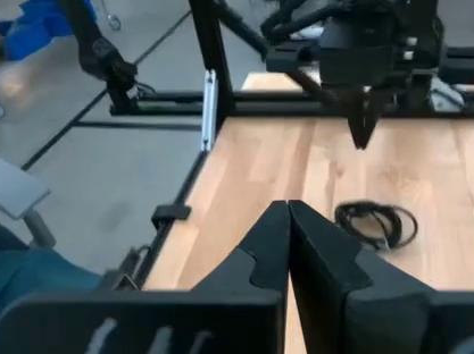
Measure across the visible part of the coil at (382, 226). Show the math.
True size ~ 10.7 cm
Opposite edges: (334, 218), (416, 233)
Apparent size = sqrt((416 - 334)**2 + (233 - 218)**2) = 83 px
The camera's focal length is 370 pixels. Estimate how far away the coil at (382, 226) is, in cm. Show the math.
Distance from the camera = focal length * true size / apparent size = 370 * 10.7 / 83 = 47.7 cm
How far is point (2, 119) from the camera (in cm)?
261.5
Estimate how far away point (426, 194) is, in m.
0.52
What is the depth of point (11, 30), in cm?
287.1
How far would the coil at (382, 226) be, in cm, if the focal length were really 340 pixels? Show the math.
Distance from the camera = focal length * true size / apparent size = 340 * 10.7 / 83 = 43.8 cm
